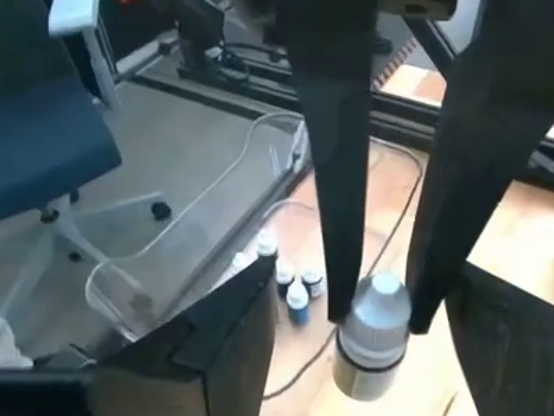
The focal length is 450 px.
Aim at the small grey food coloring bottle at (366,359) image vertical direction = down
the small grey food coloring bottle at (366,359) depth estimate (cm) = 10
